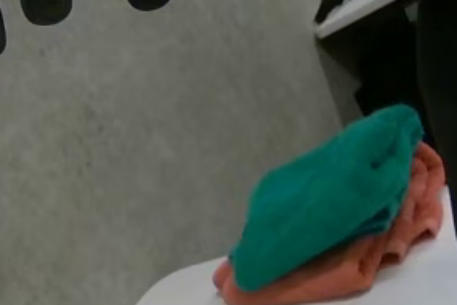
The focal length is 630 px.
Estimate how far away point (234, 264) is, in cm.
66.9
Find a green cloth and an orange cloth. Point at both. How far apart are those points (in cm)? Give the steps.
Green cloth: pixel (342, 191), depth ≈ 55.7 cm
Orange cloth: pixel (342, 272), depth ≈ 58.7 cm
Offset across the image ≈ 7.3 cm
Depth offset = 58.7 - 55.7 = 3.0 cm
Straight-line distance = √(offset across the image² + depth offset²) = √(7.3² + 3.0²) = 7.9 cm
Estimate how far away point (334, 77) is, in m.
1.710
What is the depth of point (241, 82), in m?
1.338
